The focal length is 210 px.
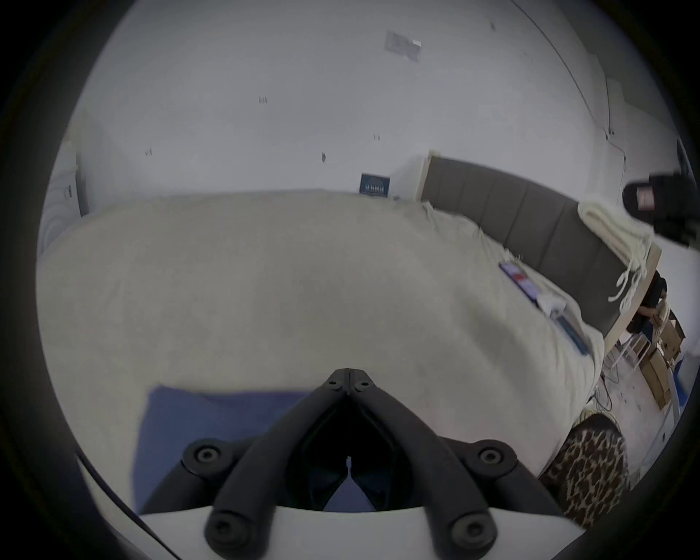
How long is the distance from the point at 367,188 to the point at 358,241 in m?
0.761

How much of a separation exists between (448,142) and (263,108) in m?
1.101

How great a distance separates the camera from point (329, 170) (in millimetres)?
984

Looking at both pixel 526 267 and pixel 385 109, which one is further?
pixel 385 109

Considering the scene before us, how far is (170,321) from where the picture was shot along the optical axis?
0.655ft

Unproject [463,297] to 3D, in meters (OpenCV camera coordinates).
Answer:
(0.219, 0.033, 0.361)

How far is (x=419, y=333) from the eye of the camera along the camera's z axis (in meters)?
0.274

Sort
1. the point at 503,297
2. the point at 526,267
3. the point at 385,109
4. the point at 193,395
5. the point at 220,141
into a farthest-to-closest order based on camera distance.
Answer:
the point at 385,109 > the point at 220,141 > the point at 526,267 > the point at 503,297 > the point at 193,395

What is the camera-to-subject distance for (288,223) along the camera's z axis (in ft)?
1.662

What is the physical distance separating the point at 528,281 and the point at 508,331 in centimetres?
30.3

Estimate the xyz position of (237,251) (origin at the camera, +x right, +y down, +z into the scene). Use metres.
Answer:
(-0.219, -0.058, 0.359)

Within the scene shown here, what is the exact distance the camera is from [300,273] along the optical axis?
338 millimetres

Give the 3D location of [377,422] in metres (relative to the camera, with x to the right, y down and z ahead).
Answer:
(0.010, 0.053, 0.065)

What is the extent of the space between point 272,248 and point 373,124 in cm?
96.0

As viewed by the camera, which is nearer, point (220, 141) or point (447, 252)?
point (447, 252)

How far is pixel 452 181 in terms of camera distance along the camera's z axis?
85.0cm

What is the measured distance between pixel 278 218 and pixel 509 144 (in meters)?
1.864

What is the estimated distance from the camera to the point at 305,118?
791 millimetres

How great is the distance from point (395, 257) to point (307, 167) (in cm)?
79.7

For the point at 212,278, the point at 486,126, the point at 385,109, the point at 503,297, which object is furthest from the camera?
the point at 486,126

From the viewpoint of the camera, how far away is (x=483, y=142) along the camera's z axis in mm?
1070

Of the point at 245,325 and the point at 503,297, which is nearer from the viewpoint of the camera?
the point at 245,325

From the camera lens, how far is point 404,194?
1.183m
